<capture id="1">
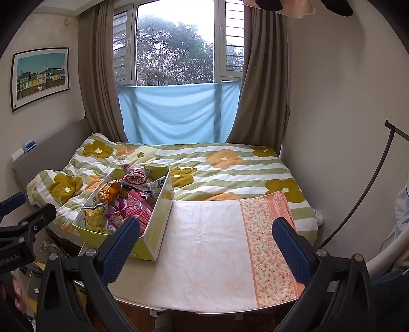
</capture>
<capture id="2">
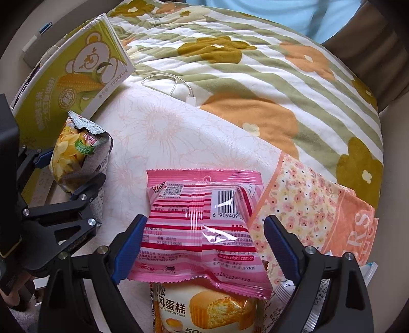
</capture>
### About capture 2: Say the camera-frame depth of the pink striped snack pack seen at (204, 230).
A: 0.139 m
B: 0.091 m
B: 0.091 m

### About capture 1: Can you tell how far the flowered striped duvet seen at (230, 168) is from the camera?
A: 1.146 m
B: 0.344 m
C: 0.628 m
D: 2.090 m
A: 1.146 m

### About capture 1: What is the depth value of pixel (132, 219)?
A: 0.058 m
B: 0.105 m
B: 0.105 m

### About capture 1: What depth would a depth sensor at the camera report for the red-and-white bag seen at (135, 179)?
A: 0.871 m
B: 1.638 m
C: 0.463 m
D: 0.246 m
C: 0.463 m

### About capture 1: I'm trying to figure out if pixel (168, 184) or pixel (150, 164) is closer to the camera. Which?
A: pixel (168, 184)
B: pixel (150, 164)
A: pixel (168, 184)

